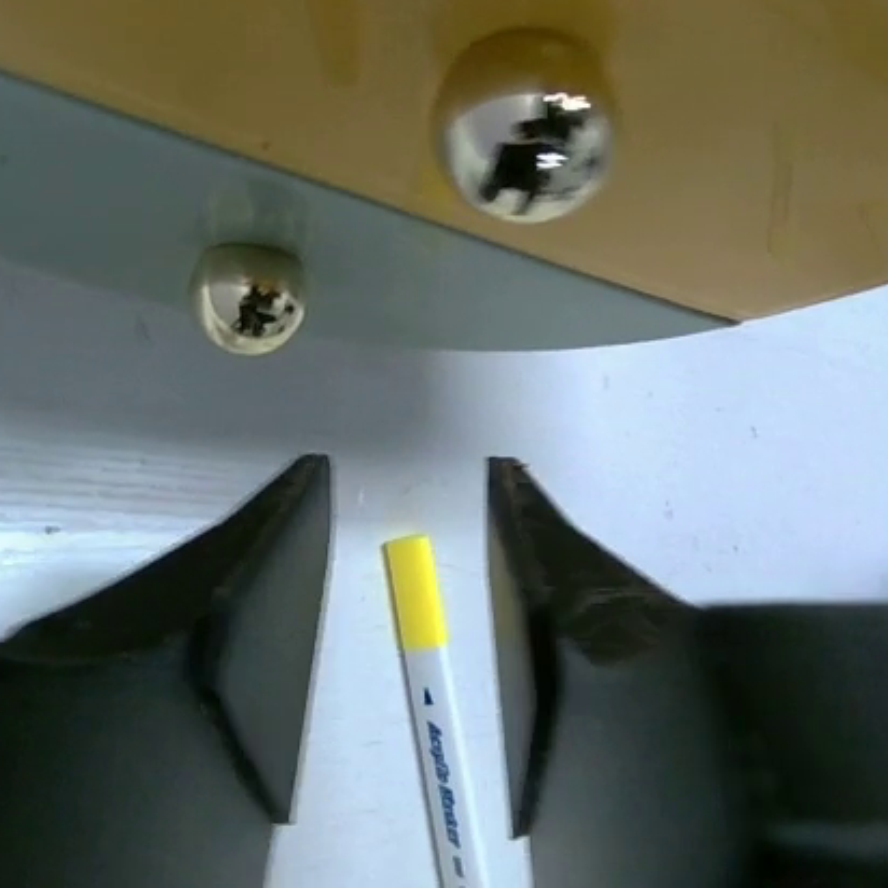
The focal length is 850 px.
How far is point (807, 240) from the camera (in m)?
0.15
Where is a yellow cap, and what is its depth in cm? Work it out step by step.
Location: (421, 628)
Edges: (406, 537), (424, 647)
Apparent size = √((424 − 406)² + (647 − 537)²) = 111 px
Actual size ≈ 3.1 cm
Distance from the camera = focal length × actual size ÷ apparent size = 850 × 3.1 ÷ 111 = 23.7 cm
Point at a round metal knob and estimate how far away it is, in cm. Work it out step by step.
Location: (526, 134)
Edges: (509, 37), (539, 219)
Apparent size = √((539 − 509)² + (219 − 37)²) = 184 px
Actual size ≈ 2.2 cm
Distance from the camera = focal length × actual size ÷ apparent size = 850 × 2.2 ÷ 184 = 10.2 cm
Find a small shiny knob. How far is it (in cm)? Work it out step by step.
Location: (248, 285)
Edges: (248, 246), (248, 354)
Apparent size = 354 − 246 = 108 px
Actual size ≈ 2.0 cm
Distance from the camera = focal length × actual size ÷ apparent size = 850 × 2.0 ÷ 108 = 15.7 cm
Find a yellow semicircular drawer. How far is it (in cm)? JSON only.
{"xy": [833, 134], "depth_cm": 11.8}
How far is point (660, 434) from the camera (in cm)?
32.2
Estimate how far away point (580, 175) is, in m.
0.10
